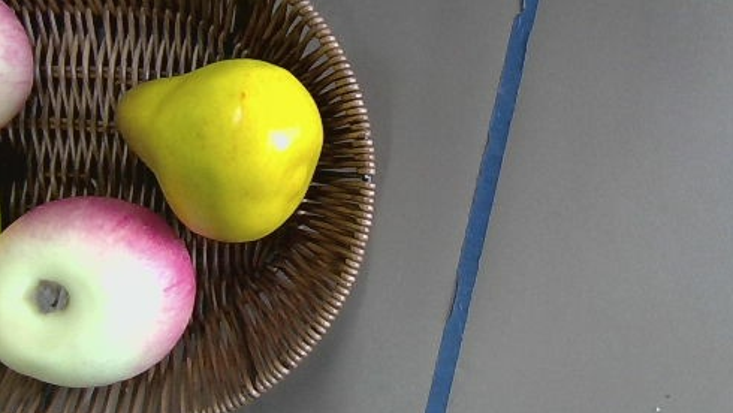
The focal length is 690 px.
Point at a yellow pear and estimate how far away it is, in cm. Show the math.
Location: (229, 133)
Edge pixels: (161, 188), (306, 89)
Span in pixels = sqrt((306 - 161)**2 + (188 - 89)**2) = 176 px
Physical span ~ 7.2 cm
Distance = focal length * physical span / span in pixels = 690 * 7.2 / 176 = 28.2 cm
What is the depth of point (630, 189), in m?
0.35
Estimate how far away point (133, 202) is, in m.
0.34
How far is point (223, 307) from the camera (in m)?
0.34
